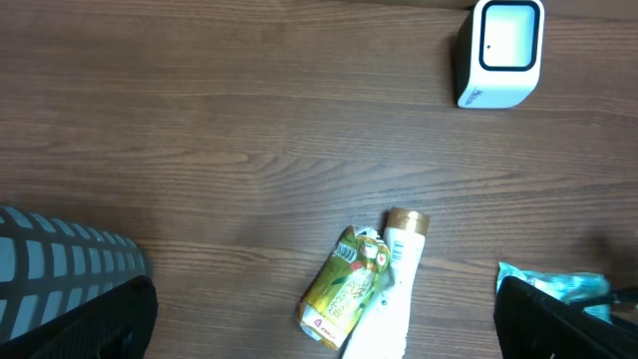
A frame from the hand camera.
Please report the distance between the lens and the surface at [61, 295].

23.4 cm

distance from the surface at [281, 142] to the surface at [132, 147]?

20.5 cm

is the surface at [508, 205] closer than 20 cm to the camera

Nope

